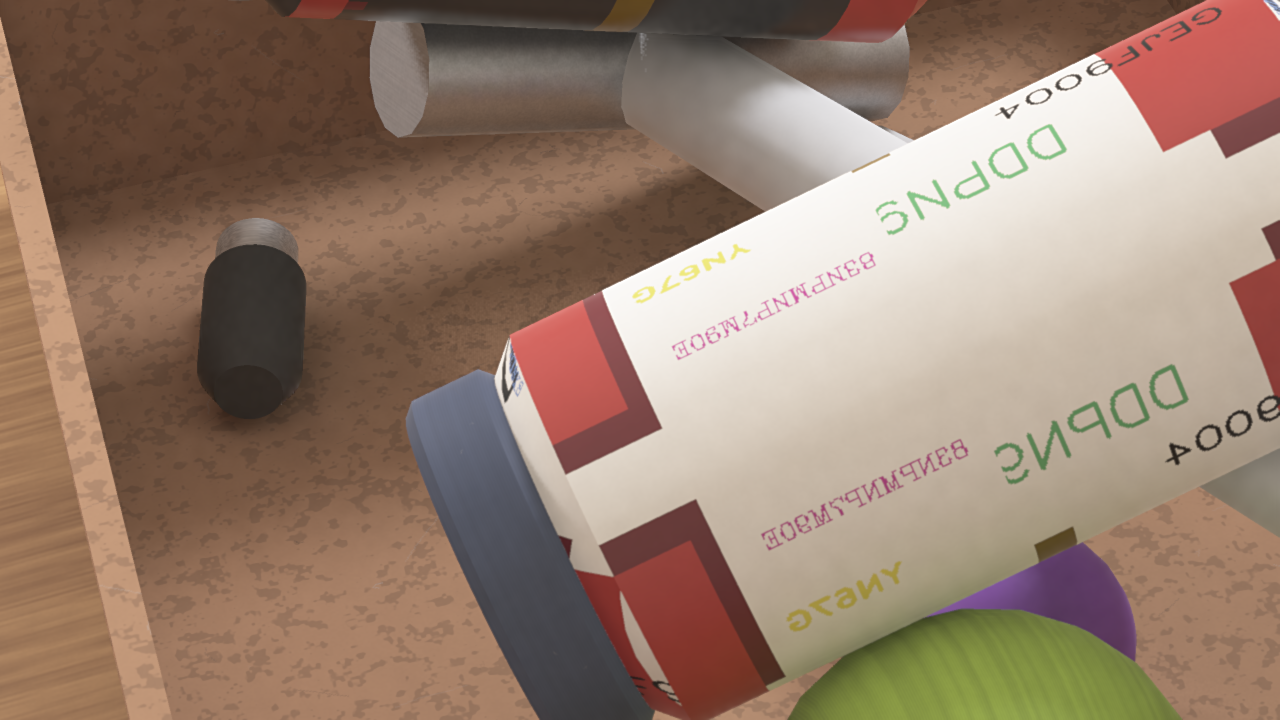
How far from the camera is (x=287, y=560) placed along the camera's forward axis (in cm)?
73.7

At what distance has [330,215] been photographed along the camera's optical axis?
823 millimetres

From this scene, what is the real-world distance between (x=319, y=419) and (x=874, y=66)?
137 millimetres

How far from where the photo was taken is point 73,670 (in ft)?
2.37

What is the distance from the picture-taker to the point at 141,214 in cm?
82.9

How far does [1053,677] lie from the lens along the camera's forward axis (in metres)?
0.59

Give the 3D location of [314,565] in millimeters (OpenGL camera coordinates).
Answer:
(-61, -38, -735)

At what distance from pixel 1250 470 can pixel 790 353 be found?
8.2 centimetres

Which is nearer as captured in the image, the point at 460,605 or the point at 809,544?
the point at 809,544

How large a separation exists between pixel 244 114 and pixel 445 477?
26.7 cm

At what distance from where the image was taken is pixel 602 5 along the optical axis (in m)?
0.74

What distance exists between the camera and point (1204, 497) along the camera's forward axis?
72.9 centimetres

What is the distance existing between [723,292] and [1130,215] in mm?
61

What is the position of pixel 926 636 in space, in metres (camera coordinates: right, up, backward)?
(0.044, -0.042, -0.598)

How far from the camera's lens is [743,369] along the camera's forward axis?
22.66 inches

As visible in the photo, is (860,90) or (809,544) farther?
(860,90)
